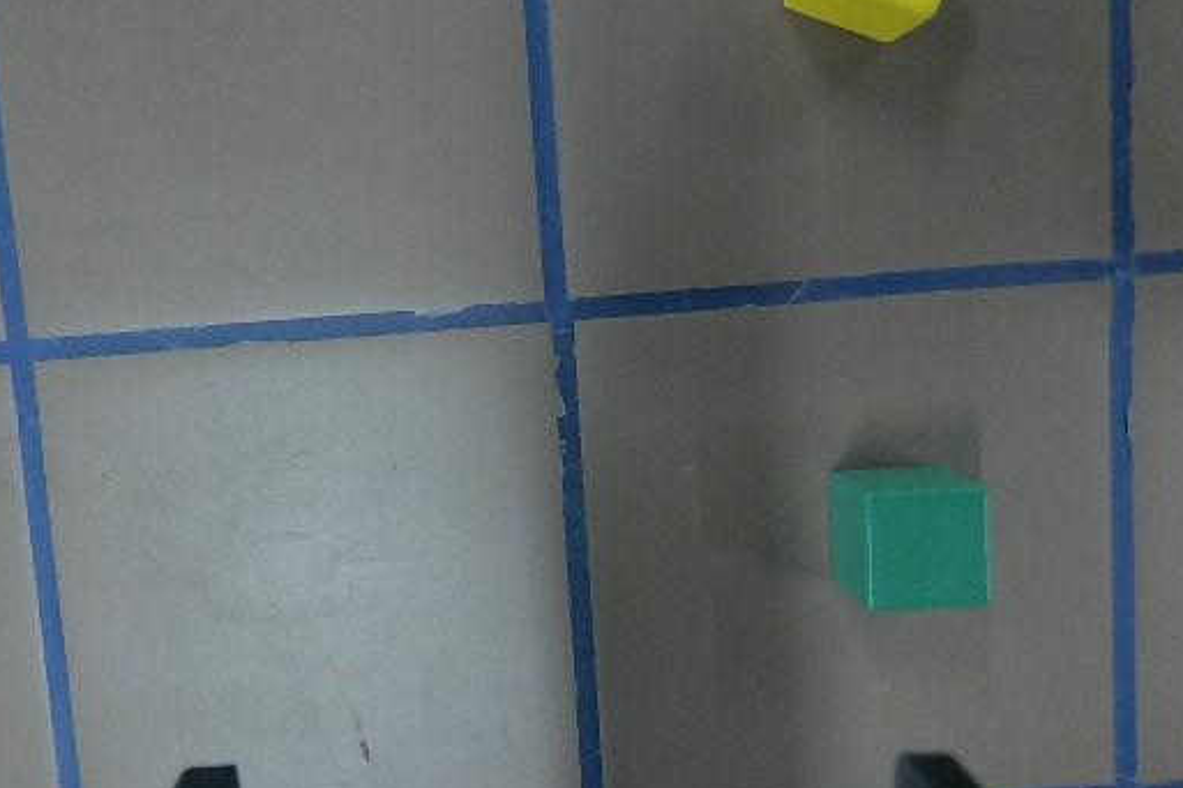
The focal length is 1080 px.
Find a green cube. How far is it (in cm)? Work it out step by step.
Pixel: (909, 528)
Edge pixels: (831, 539), (988, 539)
Apparent size = 988 - 831 = 157 px
True size ≈ 6.3 cm
Depth = focal length × true size / apparent size = 1080 × 6.3 / 157 = 43.3 cm
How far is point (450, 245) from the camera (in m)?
0.464
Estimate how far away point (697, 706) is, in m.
0.496
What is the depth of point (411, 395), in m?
0.476
